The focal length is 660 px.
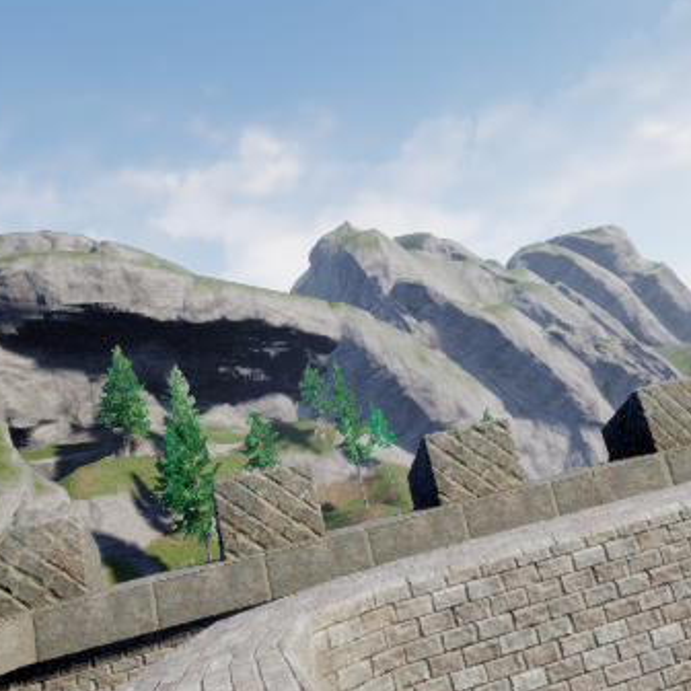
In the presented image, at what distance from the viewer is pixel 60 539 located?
8.21m

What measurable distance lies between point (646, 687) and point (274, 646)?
292cm

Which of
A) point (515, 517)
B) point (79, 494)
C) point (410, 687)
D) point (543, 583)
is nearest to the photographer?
point (410, 687)

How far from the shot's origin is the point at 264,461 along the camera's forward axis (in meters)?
71.8

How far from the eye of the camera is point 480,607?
4726 millimetres

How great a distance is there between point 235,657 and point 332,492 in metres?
78.2

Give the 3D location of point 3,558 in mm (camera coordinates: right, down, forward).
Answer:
(-4147, 2549, 8031)

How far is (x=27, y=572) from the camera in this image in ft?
26.4

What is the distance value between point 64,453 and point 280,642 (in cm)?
7949

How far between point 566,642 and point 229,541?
4906mm

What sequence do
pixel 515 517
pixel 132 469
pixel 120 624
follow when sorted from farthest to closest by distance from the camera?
pixel 132 469 → pixel 515 517 → pixel 120 624

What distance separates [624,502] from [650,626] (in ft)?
3.92

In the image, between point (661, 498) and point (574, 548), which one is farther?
point (661, 498)

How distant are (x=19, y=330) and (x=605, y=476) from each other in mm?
78619

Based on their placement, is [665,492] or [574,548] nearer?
[574,548]

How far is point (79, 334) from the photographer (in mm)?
78458

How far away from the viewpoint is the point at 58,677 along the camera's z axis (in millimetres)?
7711

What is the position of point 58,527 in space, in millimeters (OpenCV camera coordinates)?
(-3566, 2233, 8227)

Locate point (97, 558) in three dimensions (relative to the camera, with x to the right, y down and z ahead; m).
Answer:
(-3.40, 2.88, 9.11)

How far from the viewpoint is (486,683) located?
4620 millimetres

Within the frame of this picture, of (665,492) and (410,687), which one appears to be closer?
(410,687)

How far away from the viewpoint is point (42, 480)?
56.1 meters

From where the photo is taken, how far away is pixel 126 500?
217 feet
